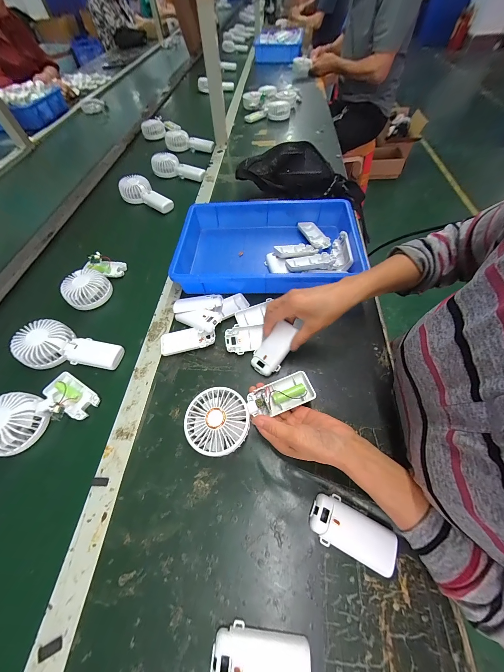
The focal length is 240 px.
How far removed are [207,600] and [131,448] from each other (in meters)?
0.20

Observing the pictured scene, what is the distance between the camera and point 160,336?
440 millimetres

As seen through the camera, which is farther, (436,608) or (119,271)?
(119,271)

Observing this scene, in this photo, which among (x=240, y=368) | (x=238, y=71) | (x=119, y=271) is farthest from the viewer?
(x=238, y=71)

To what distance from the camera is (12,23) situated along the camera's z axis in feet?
5.03

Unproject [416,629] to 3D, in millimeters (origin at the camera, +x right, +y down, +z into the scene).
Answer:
(168, 299, 240)

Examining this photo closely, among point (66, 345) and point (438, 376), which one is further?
point (66, 345)

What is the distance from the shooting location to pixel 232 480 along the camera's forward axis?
31.4cm

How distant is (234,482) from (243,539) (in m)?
0.06

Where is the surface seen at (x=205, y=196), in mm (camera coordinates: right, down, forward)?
(-143, -425, 719)

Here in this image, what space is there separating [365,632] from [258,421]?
0.23 meters

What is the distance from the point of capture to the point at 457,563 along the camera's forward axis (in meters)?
0.22

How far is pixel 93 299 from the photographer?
0.49 metres

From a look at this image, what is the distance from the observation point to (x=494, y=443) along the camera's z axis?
0.17 metres

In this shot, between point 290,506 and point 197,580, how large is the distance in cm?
12.8

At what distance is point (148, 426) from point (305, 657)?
0.30 metres

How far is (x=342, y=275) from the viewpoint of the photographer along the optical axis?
416 millimetres

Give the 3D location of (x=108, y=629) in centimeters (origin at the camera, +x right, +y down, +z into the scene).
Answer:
(-15.1, 30.8, 24.7)

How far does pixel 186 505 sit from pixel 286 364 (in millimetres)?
242

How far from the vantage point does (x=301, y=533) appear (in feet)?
0.93

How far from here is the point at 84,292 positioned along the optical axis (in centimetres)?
48.4

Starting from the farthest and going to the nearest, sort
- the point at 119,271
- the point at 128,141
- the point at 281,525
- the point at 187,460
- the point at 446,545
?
the point at 128,141, the point at 119,271, the point at 187,460, the point at 281,525, the point at 446,545

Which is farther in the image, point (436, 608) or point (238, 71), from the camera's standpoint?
point (238, 71)
